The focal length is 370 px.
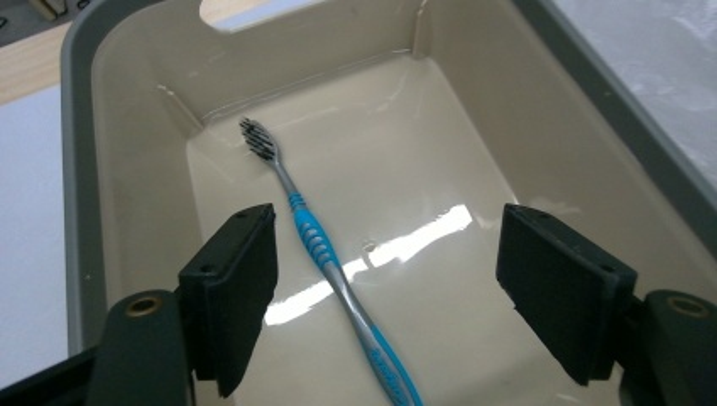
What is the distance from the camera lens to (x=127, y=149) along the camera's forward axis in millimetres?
170

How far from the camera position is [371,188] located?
0.695 ft

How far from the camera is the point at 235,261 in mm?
73

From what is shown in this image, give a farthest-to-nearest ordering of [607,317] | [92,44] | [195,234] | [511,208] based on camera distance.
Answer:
1. [195,234]
2. [92,44]
3. [511,208]
4. [607,317]

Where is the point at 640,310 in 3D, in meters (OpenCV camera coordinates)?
(0.051, 0.020, 0.067)

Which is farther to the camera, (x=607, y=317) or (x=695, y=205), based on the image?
(x=695, y=205)

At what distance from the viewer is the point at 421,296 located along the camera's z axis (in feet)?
0.614

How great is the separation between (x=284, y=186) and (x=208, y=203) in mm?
48

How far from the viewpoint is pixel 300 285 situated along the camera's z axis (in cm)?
19.5

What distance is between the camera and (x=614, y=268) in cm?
6.8

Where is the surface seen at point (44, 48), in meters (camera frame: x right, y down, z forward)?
(-0.258, -0.128, 0.300)

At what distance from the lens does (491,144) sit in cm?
21.3

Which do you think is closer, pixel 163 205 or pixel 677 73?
pixel 163 205

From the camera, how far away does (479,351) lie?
6.91 inches

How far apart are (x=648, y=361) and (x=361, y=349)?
0.136 m

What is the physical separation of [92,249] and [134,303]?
81mm

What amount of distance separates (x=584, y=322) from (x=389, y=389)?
0.374 feet

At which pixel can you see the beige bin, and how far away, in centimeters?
(76, 127), 14.3 centimeters
